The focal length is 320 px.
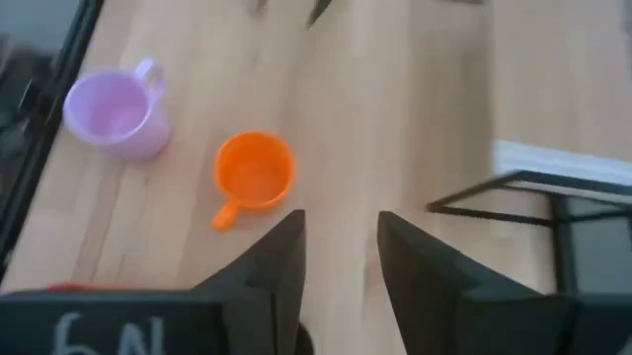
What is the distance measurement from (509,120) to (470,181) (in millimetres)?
161

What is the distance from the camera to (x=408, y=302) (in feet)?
0.265

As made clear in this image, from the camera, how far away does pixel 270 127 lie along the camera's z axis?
0.449 metres

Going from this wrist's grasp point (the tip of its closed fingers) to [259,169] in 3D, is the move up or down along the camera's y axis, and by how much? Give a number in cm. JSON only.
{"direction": "up", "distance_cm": 2.9}

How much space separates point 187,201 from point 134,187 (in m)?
0.066

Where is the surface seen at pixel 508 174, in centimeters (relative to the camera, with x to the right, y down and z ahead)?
(18.4, -0.3, 30.4)

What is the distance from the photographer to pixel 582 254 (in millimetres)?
467

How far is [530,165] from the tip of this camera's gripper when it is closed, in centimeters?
30.4

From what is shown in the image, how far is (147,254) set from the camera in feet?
1.256

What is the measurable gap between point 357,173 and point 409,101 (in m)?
0.149

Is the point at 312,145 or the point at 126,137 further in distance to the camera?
the point at 312,145

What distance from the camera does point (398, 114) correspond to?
1.602 ft

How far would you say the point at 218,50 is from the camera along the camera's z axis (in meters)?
0.467

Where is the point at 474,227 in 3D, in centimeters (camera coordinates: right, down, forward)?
(22.9, 7.2, 46.0)

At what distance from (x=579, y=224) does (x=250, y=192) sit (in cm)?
49.0

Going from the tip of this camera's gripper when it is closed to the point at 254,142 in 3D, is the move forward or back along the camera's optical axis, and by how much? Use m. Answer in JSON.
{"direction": "forward", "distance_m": 0.287}

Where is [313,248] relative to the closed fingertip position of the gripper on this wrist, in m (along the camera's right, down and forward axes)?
(-0.014, 0.075, 0.307)

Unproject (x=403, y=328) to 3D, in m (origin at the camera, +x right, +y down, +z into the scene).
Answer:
(0.023, 0.040, 0.084)

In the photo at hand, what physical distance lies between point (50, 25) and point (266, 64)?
11.49 inches

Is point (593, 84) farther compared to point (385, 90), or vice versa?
point (385, 90)

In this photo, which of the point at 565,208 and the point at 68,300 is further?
the point at 565,208

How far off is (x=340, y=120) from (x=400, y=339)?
30.5cm

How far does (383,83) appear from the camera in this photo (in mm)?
498

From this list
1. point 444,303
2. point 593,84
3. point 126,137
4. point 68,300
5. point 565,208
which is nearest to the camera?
point 68,300

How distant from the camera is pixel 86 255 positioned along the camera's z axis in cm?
37.2

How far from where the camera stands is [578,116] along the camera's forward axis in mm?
352

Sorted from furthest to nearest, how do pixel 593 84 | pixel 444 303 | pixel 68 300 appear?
pixel 593 84
pixel 444 303
pixel 68 300
